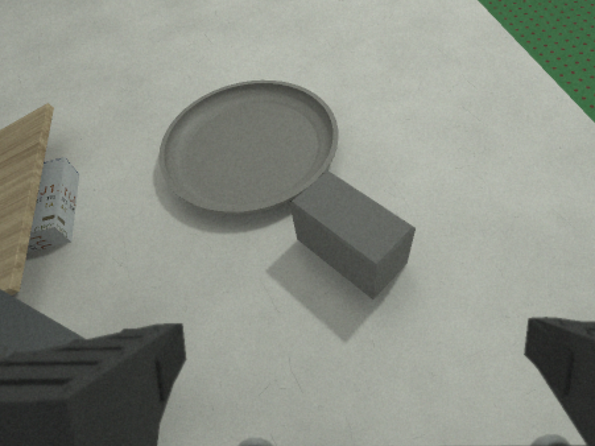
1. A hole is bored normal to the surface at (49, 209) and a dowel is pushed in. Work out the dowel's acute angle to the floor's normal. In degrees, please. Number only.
1
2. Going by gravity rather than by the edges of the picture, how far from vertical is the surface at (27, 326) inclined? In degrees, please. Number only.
0
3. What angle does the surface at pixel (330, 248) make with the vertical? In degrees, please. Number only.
0
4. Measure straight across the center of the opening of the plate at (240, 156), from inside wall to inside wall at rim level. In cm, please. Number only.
12.9
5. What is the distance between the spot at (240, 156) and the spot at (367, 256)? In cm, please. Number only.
14.8
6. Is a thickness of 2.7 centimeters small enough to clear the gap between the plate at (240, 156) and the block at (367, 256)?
no
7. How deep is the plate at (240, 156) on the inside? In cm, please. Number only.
1.1
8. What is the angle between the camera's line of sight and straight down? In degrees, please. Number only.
34
